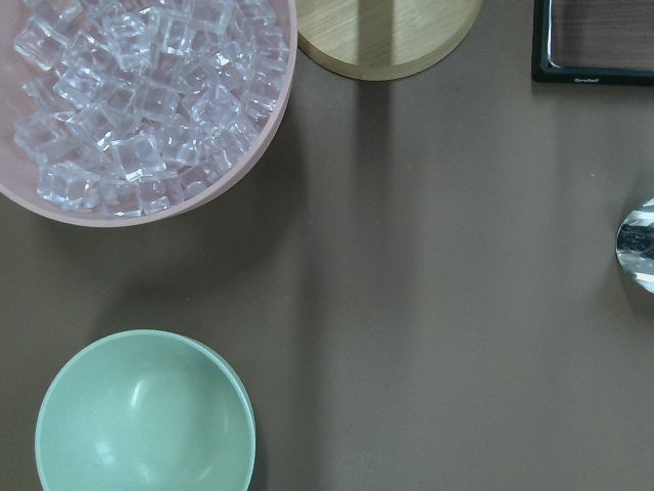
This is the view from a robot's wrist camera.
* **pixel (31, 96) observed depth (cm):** 30.1
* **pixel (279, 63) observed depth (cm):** 27.2
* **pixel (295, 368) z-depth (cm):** 33.7
